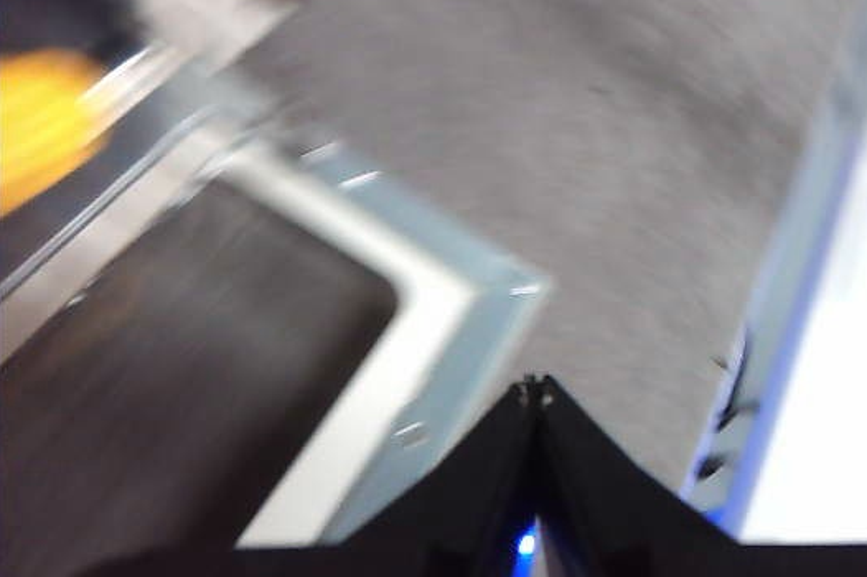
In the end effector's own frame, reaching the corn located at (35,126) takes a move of 13.1 centimetres to the left, 3.3 centimetres up and 9.0 centimetres forward.
